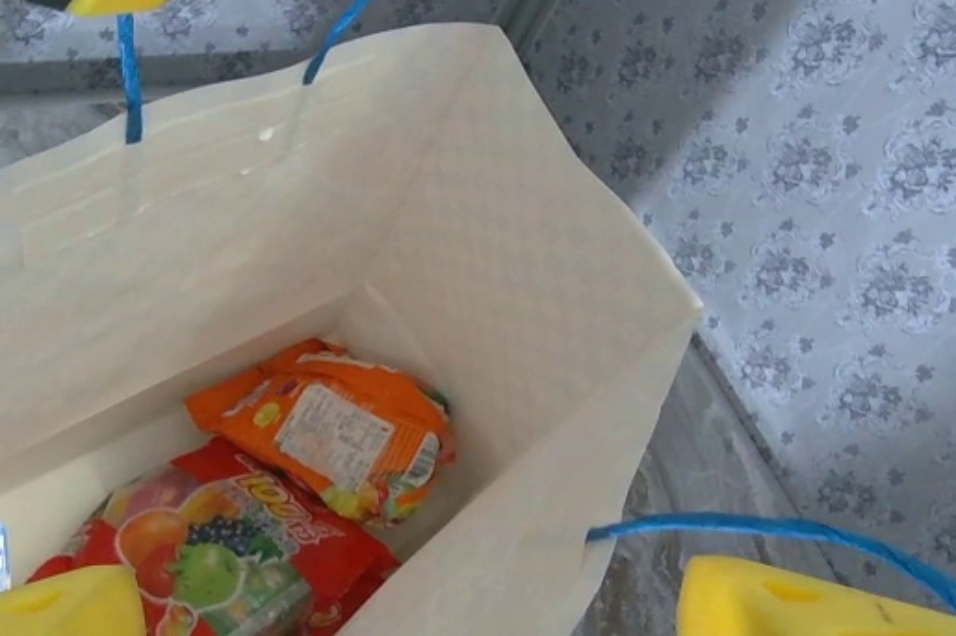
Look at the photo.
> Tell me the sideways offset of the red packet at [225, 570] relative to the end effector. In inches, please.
3.4 in to the left
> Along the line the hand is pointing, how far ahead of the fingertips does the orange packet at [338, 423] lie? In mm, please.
296 mm
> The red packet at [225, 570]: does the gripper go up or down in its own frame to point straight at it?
down
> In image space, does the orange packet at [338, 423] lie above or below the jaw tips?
above
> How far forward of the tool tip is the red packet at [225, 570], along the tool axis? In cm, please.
19.5 cm
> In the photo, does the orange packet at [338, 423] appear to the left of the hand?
yes
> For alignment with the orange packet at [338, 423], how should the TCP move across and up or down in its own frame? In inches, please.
1.5 in to the left and 6.6 in down
